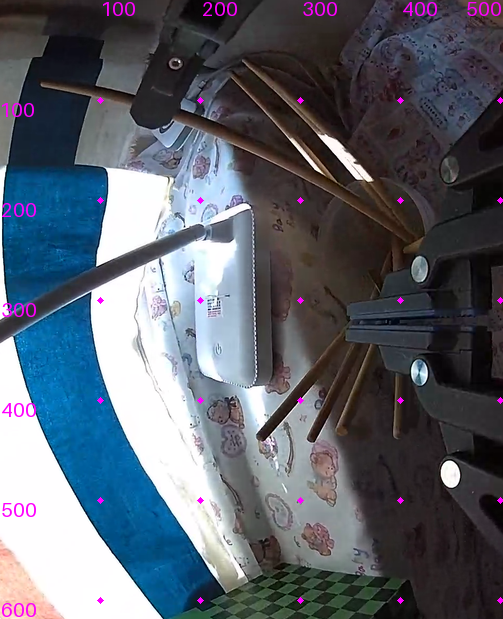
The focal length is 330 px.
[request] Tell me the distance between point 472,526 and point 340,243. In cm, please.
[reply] 30.9 centimeters.
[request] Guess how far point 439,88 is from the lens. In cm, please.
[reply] 22.7 centimeters.
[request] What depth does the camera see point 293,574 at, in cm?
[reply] 19.6 centimeters.
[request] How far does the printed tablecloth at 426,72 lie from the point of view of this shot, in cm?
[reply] 23.3 centimeters.
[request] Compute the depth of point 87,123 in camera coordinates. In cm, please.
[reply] 22.2 centimeters.
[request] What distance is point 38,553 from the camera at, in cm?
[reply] 14.7 centimeters.
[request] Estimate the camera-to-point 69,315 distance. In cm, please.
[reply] 21.2 centimeters.
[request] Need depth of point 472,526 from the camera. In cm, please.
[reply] 21.1 centimeters.
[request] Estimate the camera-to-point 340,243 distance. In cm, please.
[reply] 26.3 centimeters.
